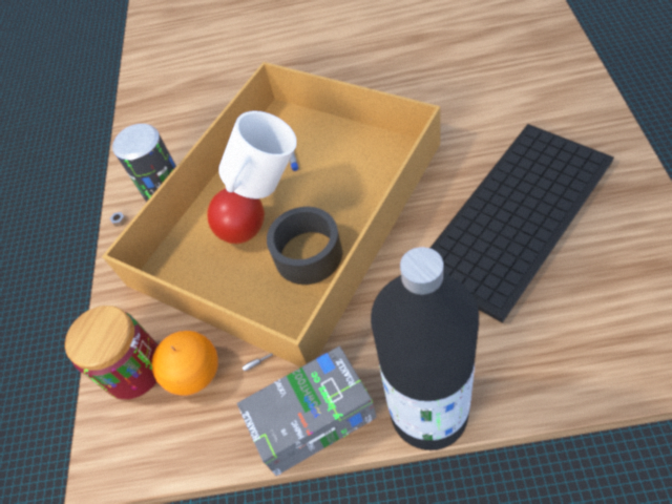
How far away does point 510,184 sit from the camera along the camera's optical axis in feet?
2.694

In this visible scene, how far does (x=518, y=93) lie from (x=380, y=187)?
27.6cm

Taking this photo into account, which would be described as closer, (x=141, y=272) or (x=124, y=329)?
(x=124, y=329)

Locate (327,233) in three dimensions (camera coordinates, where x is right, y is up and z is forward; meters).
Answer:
(-0.012, 0.025, 0.825)

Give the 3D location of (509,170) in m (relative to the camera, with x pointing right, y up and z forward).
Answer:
(0.241, 0.113, 0.834)

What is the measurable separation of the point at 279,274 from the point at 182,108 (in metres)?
0.402

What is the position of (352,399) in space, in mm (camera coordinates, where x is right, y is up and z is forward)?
(17, -156, 637)

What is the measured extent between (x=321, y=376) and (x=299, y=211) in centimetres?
24.3

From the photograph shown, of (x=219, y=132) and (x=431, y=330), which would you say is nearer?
(x=431, y=330)

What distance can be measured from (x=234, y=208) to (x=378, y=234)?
0.629 feet

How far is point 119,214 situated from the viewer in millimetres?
905

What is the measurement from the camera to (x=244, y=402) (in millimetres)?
653

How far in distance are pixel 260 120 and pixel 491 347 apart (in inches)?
16.31

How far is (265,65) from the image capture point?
0.951 m

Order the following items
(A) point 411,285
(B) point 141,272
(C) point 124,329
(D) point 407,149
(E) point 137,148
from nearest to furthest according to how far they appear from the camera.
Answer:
(A) point 411,285
(C) point 124,329
(B) point 141,272
(E) point 137,148
(D) point 407,149

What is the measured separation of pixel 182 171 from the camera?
85.9cm

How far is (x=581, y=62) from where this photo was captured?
3.135 feet

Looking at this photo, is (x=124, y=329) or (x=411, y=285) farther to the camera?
(x=124, y=329)

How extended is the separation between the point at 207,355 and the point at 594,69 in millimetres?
729

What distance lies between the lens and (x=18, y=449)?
5.725 ft

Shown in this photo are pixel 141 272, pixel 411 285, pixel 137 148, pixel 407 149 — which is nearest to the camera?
pixel 411 285

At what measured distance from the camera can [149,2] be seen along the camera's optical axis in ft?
4.040

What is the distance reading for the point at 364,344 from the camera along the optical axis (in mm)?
739
